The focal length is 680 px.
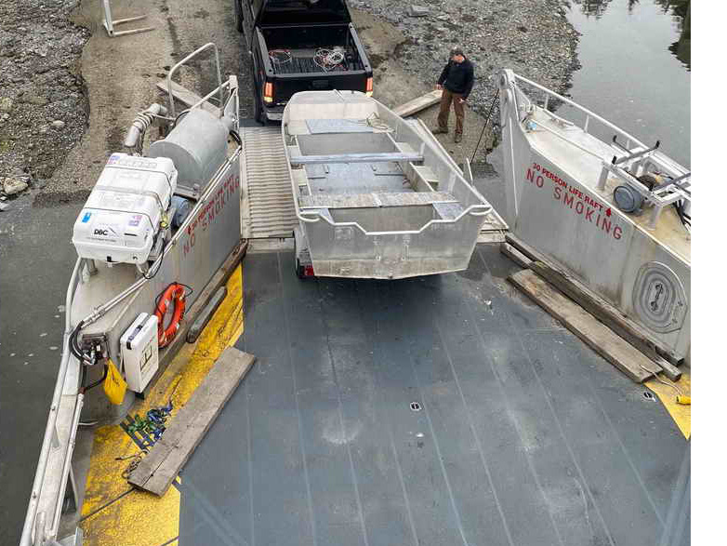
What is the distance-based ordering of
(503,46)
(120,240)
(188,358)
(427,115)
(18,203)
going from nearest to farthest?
1. (120,240)
2. (188,358)
3. (18,203)
4. (427,115)
5. (503,46)

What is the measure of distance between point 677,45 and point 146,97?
13.8m

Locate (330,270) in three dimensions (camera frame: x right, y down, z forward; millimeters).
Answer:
(-348, -28, 7131)

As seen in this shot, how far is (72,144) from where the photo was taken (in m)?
12.0

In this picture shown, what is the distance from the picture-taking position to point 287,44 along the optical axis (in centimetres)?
1264

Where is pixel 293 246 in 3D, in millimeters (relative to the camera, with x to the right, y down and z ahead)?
(-896, -331, 8638)

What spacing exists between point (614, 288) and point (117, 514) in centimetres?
569

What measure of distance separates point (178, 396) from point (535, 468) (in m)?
3.49

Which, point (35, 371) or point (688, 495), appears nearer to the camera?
point (688, 495)

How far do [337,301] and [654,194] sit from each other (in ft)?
11.8

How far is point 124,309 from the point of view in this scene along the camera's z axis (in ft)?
19.6

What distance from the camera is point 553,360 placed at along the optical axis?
7407mm

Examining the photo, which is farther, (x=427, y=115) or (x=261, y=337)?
(x=427, y=115)

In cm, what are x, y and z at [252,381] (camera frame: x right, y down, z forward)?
(-113, 111, 686)

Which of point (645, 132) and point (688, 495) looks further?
point (645, 132)

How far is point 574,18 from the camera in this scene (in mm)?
18925

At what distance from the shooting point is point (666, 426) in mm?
6796

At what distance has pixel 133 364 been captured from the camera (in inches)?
241

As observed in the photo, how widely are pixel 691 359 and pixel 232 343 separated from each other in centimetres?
485

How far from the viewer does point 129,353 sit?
604cm

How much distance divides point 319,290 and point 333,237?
123cm

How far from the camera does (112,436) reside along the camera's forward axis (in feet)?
20.3

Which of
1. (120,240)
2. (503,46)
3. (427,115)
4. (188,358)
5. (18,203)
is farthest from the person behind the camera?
(503,46)
